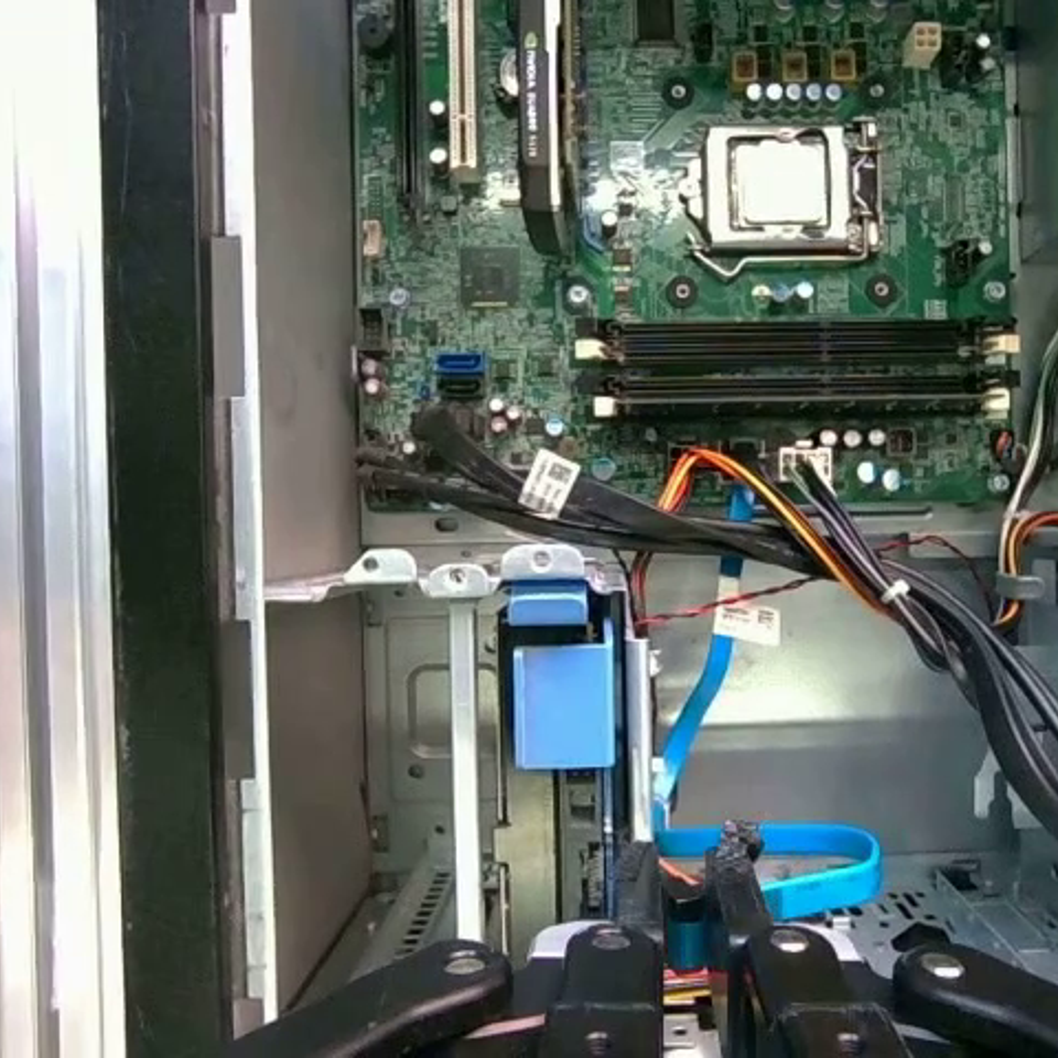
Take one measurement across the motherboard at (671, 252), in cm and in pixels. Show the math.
True size ≈ 24.2 cm
Endpoints: (358, 252), (1008, 252)
Size in the image = 1008 − 358 = 650 px
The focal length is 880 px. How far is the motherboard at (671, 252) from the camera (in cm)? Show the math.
Depth = focal length × true size ÷ size in the image = 880 × 24.2 ÷ 650 = 32.8 cm
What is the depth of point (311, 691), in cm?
27.4
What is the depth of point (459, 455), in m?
0.267
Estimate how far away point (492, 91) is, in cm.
31.9
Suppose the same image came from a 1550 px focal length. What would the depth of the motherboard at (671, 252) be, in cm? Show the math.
Depth = focal length × true size ÷ size in the image = 1550 × 24.2 ÷ 650 = 57.7 cm
